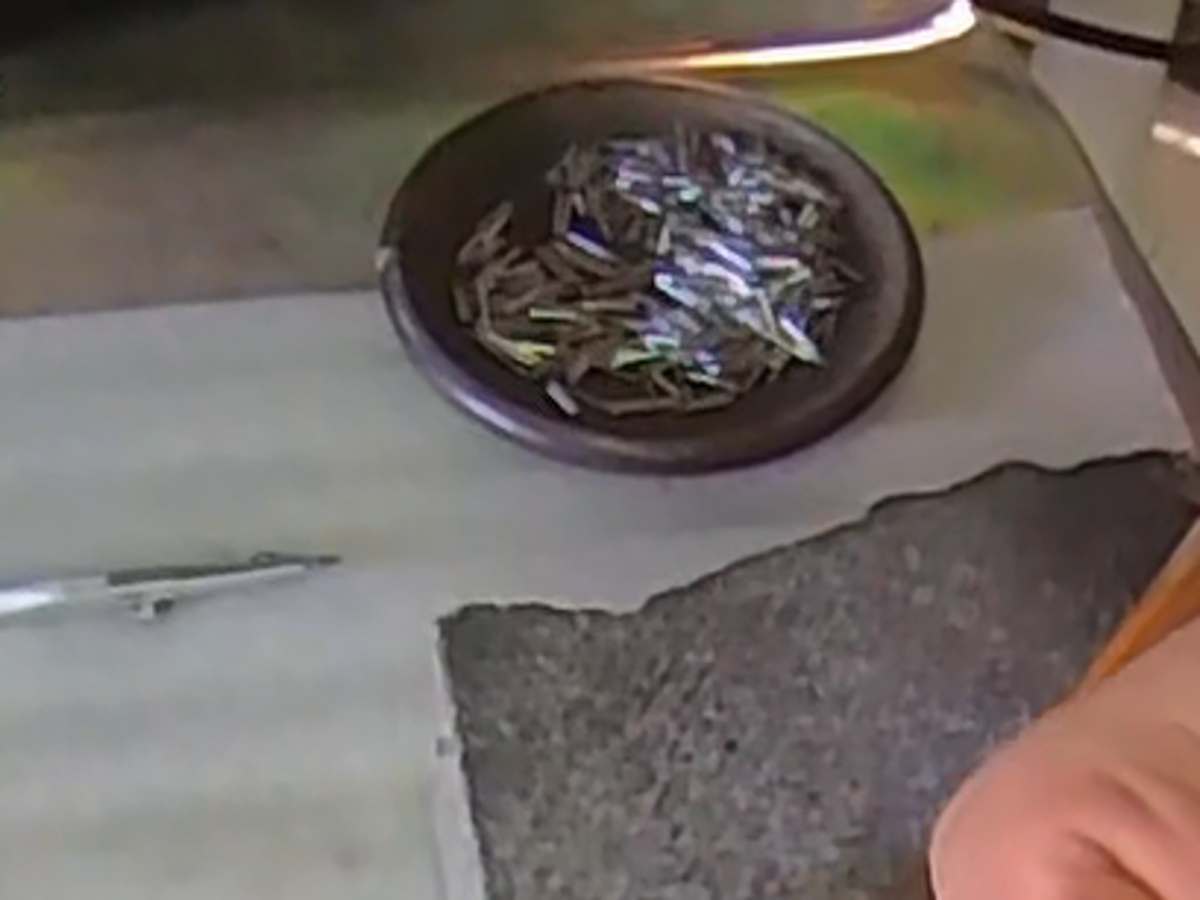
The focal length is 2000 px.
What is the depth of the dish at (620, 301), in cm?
43.9
